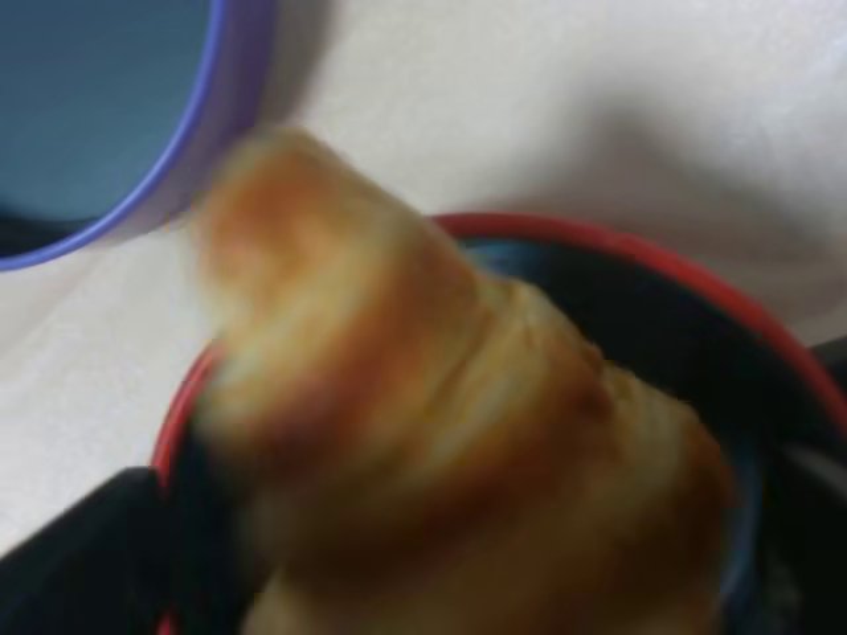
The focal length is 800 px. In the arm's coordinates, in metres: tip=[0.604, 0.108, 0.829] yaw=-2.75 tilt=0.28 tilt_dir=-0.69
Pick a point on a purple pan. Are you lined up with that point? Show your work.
Purple pan: pixel (219, 119)
Spot straight below the gripper: (452, 517)
Error right in the image ~ -0.065 m
Error up in the image ~ 0.068 m
Image right, in the arm's axes = (cos(yaw), sin(yaw)) = (cos(-2.75), sin(-2.75)) = (-0.924, -0.382)
Image up, in the arm's axes = (-sin(yaw), cos(yaw)) = (0.382, -0.924)
Move = error right * image right + error up * image up = -0.065 * (-0.924, -0.382) + 0.068 * (0.382, -0.924) = (0.086, -0.038) m
Target = tip + move = (0.604, 0.108) + (0.086, -0.038) = (0.690, 0.070) m
Distance to move = sqrt(0.086**2 + (-0.038)**2) = 0.094 m
Lined up (within 0.02 m)? 0.094 >= 0.02, so no
